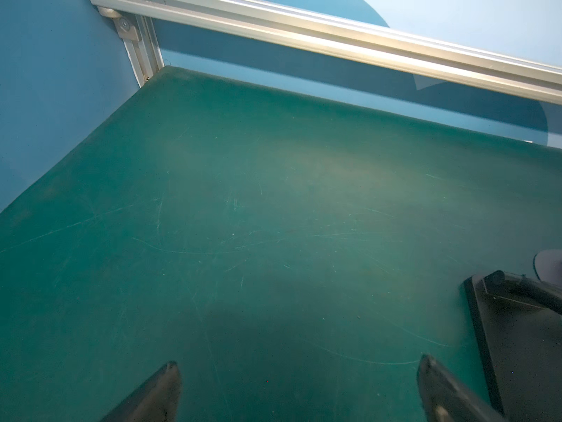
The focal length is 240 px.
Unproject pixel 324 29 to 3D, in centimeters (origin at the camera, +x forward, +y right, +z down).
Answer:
(28.6, 5.2, -19.3)

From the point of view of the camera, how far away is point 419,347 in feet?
0.510

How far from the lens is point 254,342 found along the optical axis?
152 millimetres

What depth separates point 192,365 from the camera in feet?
0.468

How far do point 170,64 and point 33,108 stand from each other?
184 millimetres

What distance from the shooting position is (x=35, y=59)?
0.867 feet

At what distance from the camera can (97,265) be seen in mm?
181

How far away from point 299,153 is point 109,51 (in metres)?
0.274

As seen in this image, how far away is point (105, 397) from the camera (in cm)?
13.1

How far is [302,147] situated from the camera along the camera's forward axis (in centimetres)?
29.3

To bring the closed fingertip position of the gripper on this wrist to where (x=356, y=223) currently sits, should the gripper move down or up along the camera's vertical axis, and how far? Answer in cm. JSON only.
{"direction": "up", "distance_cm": 4.7}

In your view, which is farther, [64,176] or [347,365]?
[64,176]

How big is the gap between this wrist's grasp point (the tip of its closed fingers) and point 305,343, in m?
0.070

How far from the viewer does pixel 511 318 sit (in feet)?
0.548

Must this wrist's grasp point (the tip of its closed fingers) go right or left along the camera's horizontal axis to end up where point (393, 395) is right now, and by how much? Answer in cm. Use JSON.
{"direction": "right", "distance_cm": 6.6}

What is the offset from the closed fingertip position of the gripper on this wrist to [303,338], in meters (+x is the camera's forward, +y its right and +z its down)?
(0.067, 0.010, 0.023)

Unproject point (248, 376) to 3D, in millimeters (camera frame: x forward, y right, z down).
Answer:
(140, -19, 96)

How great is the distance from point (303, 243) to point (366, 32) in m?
0.244

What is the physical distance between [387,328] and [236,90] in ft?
1.122

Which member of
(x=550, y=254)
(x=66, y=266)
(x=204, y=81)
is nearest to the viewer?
(x=66, y=266)

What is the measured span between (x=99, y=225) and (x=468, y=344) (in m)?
0.301

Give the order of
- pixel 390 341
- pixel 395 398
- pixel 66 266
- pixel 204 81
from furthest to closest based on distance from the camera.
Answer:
1. pixel 204 81
2. pixel 66 266
3. pixel 390 341
4. pixel 395 398

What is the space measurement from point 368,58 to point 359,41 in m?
0.020

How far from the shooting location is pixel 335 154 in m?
0.290

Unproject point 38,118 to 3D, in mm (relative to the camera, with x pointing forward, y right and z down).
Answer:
(263, -239, -85)

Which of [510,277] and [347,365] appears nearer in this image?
[347,365]

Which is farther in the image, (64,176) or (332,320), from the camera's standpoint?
(64,176)
